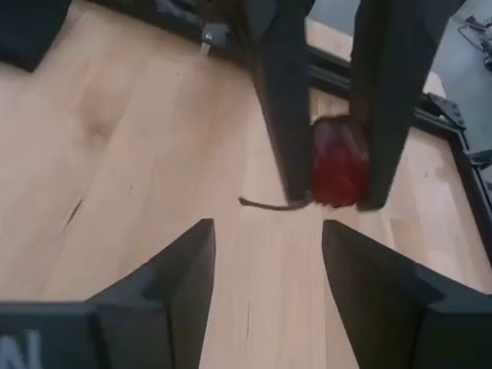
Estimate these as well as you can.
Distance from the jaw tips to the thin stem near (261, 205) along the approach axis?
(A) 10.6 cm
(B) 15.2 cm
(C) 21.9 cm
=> (C) 21.9 cm
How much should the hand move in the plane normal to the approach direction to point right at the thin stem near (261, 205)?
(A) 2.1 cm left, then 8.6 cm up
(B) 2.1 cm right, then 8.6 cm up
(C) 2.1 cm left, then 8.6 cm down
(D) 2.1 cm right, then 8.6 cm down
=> (D) 2.1 cm right, then 8.6 cm down
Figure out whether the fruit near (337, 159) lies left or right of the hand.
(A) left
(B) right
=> (B) right
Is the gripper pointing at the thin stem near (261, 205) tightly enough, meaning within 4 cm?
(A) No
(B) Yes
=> (A) No
